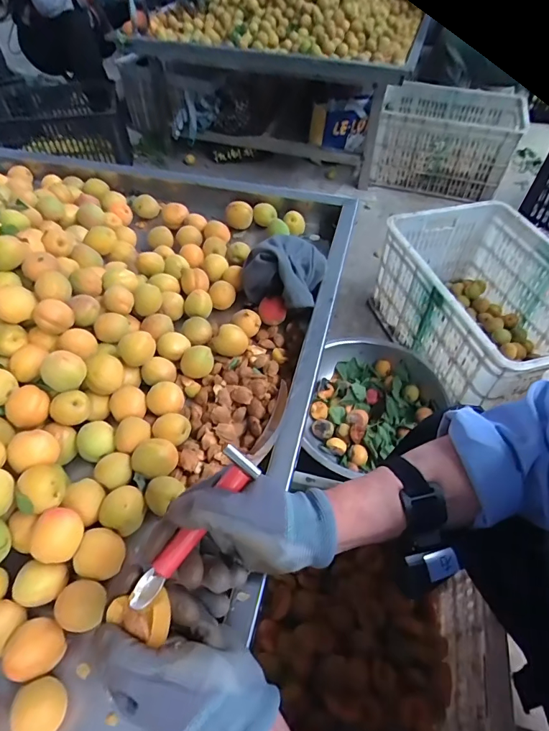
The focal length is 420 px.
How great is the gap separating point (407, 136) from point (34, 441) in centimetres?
149.1

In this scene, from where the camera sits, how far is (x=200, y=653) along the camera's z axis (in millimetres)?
278

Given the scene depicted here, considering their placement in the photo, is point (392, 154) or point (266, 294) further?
point (392, 154)

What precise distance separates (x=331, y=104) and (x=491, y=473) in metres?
1.75

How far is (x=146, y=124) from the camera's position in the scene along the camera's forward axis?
2.30m

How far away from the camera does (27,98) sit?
1764 millimetres

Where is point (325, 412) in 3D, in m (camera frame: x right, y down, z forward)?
(0.120, 0.110, 0.973)

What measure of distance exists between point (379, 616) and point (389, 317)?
0.74 metres

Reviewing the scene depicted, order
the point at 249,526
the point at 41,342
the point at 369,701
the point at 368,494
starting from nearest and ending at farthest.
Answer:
the point at 249,526 → the point at 368,494 → the point at 41,342 → the point at 369,701

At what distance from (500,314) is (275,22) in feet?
4.70

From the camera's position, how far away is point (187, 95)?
74.35 inches

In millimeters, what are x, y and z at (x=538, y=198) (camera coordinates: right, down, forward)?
(880, -556, 1383)

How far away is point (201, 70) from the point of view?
169.3 cm

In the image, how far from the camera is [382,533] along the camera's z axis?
13.40 inches

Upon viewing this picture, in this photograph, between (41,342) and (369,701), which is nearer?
(41,342)

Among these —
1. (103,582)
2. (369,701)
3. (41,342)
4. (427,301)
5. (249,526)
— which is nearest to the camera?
(249,526)

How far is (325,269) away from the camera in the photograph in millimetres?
637

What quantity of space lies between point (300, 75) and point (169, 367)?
1.30 meters

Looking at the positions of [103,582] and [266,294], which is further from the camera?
[266,294]

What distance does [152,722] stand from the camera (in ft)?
0.87

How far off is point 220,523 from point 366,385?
0.75 m

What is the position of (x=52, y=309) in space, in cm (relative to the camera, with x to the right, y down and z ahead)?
(-26.7, -6.7, 49.8)

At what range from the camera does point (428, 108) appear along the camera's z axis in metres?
1.50
